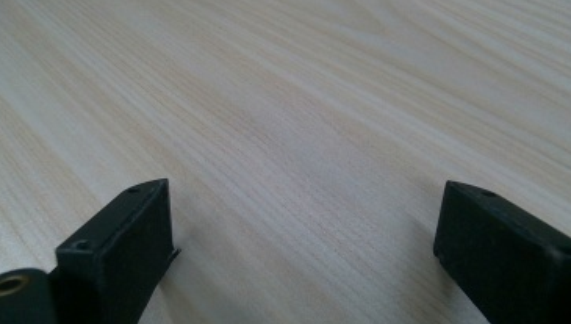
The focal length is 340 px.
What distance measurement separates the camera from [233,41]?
0.485ft

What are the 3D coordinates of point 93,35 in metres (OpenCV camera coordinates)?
(-0.085, -0.056, 0.148)

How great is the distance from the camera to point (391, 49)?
14.8 centimetres

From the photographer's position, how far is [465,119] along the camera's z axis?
130 millimetres

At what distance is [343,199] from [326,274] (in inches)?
0.99

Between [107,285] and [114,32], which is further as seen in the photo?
[114,32]

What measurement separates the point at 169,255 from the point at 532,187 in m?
0.121

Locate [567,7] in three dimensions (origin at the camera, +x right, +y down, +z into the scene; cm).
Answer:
(12.9, -7.1, 16.4)

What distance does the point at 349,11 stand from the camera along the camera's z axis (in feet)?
0.524

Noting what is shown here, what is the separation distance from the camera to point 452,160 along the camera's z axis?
0.397 ft

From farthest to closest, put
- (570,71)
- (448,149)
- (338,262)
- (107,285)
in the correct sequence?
(570,71) → (448,149) → (338,262) → (107,285)

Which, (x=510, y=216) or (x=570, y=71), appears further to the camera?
(x=570, y=71)

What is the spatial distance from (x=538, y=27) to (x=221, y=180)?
0.510 ft

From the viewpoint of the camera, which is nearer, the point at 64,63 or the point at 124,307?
the point at 124,307

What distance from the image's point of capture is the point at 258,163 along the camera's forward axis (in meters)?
0.118

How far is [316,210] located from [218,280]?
0.038m

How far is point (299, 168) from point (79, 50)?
4.31 inches

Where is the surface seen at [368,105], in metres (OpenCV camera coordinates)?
(0.032, -0.021, 0.132)

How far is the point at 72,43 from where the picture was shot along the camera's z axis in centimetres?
14.5

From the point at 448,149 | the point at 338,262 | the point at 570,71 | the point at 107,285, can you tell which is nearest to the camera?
the point at 107,285

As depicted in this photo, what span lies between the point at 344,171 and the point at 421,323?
0.166 feet

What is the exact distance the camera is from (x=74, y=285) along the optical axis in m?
0.057

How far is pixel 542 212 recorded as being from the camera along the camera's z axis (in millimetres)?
113
